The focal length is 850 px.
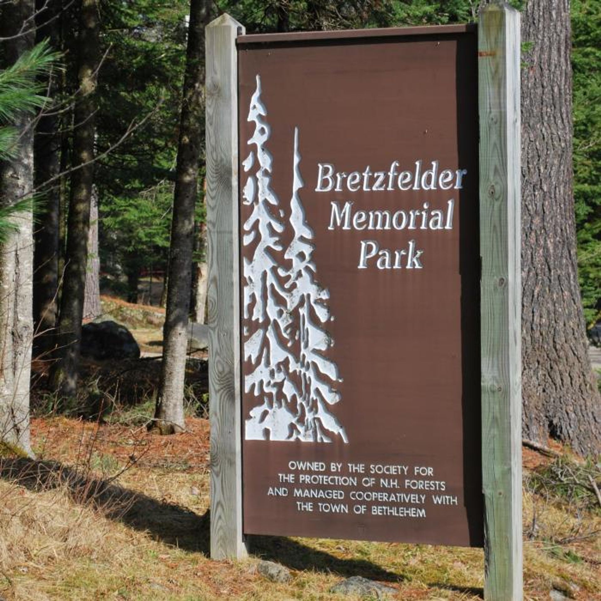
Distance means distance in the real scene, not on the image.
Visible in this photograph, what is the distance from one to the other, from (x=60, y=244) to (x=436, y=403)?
45.1ft

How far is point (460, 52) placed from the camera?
470cm

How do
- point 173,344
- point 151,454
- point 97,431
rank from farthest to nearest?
point 173,344
point 151,454
point 97,431

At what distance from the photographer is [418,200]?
477 cm

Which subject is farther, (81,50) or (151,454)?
(81,50)

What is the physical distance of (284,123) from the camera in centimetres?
496

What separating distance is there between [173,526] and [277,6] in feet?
22.2

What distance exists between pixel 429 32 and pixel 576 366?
18.3ft

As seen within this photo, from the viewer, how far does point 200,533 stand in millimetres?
5738

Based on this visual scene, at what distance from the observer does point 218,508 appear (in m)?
5.18

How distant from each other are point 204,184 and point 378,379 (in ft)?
75.2

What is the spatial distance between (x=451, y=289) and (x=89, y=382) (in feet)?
30.0

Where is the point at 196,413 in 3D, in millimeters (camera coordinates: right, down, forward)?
(-1422, 1537, 11516)

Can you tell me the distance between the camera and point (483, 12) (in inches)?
181

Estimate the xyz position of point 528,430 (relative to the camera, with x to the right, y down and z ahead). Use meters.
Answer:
(2.47, 1.41, 9.16)

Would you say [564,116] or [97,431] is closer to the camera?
[97,431]

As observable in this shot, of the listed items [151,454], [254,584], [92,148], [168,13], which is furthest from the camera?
[168,13]

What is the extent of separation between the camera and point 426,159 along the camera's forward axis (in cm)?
474

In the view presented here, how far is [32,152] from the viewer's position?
7.52 metres

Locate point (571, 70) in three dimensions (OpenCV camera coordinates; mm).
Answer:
(3241, -2754, 10117)

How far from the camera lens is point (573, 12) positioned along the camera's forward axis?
12.9 meters

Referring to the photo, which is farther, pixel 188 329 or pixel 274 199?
pixel 188 329

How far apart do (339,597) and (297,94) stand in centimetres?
289
